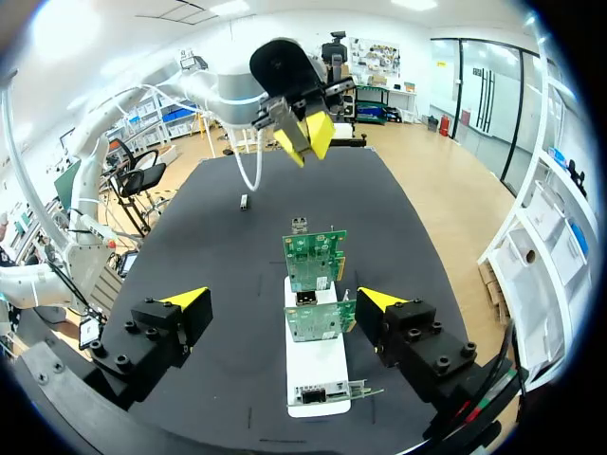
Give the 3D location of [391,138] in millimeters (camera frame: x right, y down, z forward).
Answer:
(1574, -1286, 2666)

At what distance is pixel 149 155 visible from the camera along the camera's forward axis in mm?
1997

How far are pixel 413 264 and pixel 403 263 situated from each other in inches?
0.78

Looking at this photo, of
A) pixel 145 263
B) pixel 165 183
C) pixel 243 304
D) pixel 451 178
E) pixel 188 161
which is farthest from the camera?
pixel 188 161

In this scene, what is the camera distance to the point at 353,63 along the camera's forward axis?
2.873m

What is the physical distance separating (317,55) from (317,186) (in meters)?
0.332

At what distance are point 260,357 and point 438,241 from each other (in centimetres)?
153.7

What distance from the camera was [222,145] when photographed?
283.2 cm

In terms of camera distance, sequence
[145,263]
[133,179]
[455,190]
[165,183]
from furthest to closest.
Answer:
[165,183] → [455,190] → [133,179] → [145,263]

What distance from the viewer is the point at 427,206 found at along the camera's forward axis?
4.964ft

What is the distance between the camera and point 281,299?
0.978ft

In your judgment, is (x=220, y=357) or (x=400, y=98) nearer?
(x=220, y=357)

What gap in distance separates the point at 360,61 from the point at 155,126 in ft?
13.168

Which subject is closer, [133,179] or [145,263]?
[145,263]

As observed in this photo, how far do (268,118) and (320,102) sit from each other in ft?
0.244

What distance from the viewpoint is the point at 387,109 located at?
3198 mm

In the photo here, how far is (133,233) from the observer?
155.9 centimetres

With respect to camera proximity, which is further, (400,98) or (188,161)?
(400,98)

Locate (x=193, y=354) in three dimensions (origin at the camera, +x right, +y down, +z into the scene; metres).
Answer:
(-0.147, 0.202, 0.228)

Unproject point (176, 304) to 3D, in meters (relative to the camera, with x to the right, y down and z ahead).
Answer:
(-0.048, 0.036, 0.070)

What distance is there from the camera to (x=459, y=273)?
0.990 m

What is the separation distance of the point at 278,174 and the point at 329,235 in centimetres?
41.4

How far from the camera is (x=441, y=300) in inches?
9.74
